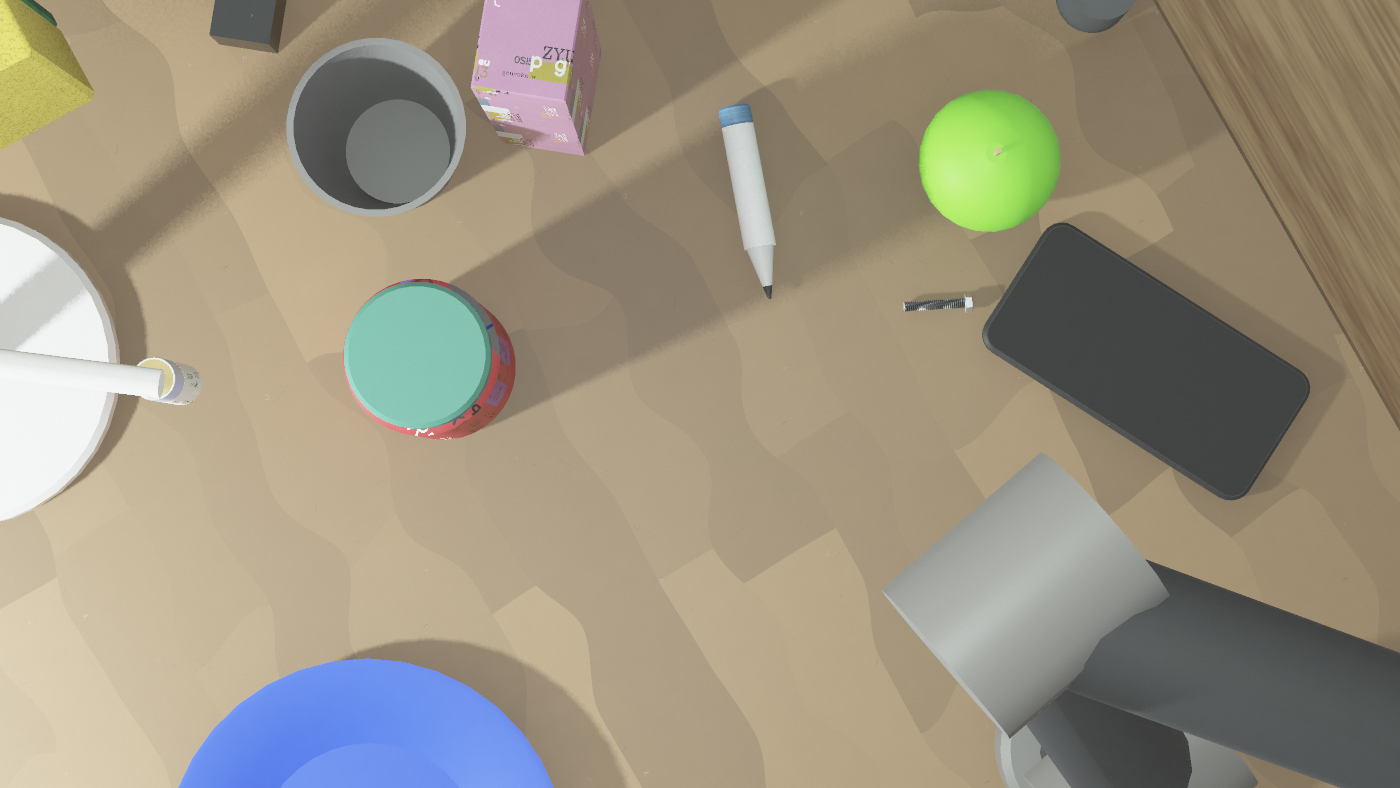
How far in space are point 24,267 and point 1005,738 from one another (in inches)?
19.29

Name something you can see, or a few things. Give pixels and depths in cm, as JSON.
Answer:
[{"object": "jar", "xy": [428, 360], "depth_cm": 117.4}, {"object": "battery", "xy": [176, 381], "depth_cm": 93.5}]

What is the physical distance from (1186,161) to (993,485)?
173mm

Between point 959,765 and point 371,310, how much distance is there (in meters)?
0.347

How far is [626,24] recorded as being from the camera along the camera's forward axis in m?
1.306

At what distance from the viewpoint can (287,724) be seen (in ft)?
4.209

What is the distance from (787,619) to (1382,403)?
0.289 metres

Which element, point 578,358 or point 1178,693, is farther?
point 578,358

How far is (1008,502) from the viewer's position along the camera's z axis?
2.960 ft

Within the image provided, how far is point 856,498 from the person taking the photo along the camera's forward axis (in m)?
1.298

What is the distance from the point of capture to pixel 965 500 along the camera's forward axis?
4.260ft

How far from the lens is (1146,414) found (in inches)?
50.84

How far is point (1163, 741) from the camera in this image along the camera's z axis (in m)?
1.041

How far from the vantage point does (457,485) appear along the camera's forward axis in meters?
1.299

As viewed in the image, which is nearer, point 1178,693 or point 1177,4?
point 1178,693

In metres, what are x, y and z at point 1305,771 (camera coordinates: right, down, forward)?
(0.198, 0.123, 0.929)

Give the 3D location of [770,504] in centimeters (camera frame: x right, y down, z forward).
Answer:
(3.2, 5.0, 129.8)

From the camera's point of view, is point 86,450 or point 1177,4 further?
point 1177,4
